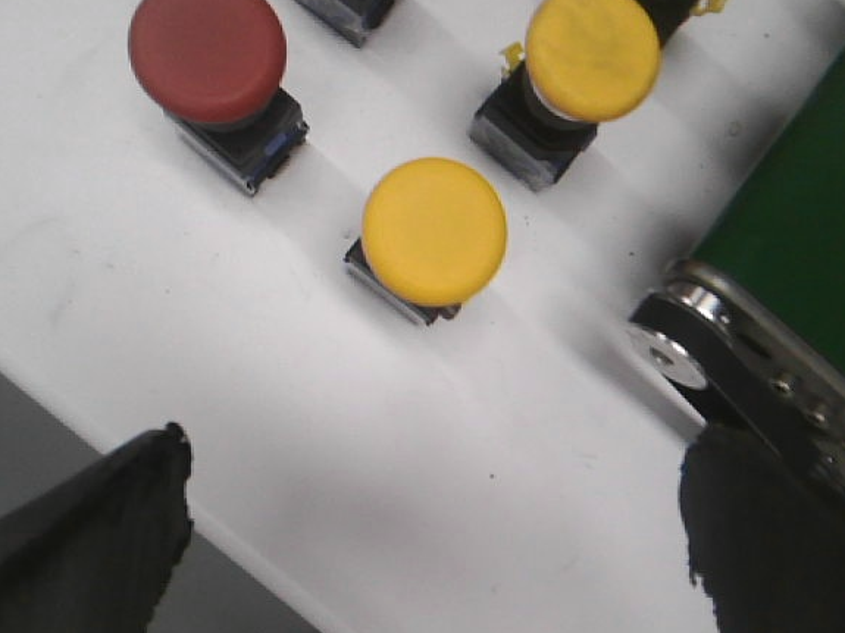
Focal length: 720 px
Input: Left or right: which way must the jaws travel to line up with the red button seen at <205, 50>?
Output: Left
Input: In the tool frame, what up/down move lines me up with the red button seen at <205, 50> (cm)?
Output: 7.0 centimeters up
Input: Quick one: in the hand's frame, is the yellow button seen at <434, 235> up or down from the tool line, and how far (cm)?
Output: 2.5 centimeters up
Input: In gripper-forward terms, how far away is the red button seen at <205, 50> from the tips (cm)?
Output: About 9.6 centimeters
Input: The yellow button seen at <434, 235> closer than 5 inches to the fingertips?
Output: Yes
